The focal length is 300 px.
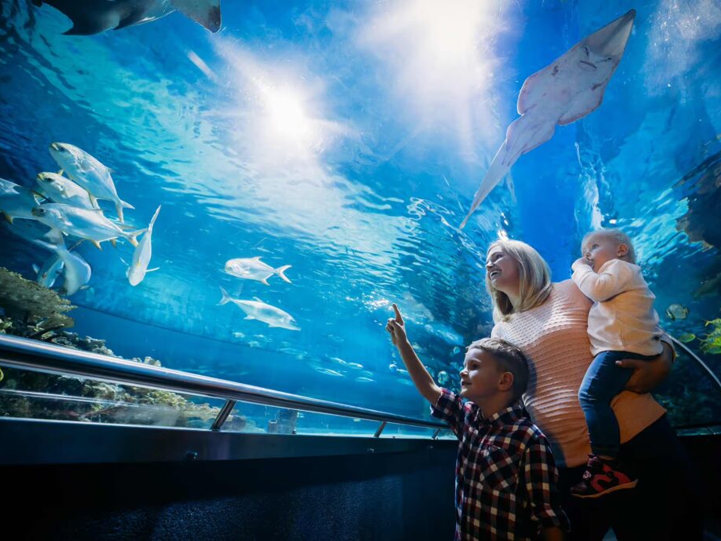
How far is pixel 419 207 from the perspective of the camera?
8.29m

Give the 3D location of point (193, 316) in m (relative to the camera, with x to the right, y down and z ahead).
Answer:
(-16.18, 4.44, 30.27)

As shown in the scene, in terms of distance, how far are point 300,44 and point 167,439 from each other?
583 centimetres

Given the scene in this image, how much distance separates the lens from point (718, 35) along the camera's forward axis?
4.71 meters

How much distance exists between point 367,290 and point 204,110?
1062 cm

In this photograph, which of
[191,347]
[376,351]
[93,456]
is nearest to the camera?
[93,456]

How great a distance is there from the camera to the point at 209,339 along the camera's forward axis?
3732cm

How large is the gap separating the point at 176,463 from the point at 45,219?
7.52 metres

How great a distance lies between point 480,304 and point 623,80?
7608mm

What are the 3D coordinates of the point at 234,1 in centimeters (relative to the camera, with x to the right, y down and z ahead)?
(-188, -407, 464)

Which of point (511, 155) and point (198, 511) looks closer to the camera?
point (198, 511)

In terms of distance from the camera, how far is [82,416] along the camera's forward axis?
4.09 feet

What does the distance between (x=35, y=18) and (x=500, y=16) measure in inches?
336

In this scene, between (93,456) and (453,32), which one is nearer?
(93,456)

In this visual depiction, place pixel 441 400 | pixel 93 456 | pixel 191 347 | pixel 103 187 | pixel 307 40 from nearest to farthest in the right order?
pixel 93 456 → pixel 441 400 → pixel 307 40 → pixel 103 187 → pixel 191 347

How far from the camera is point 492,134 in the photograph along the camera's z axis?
593cm

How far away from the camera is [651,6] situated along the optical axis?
4491 mm

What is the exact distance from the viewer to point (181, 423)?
1482 mm

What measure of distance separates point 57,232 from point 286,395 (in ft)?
33.5

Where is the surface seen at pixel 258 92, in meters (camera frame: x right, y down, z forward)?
(-1.99, -3.53, 6.06)

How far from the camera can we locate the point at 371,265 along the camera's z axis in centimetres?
1275

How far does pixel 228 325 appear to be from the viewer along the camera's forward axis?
33.1 m

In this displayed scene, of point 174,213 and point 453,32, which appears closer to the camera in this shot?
point 453,32
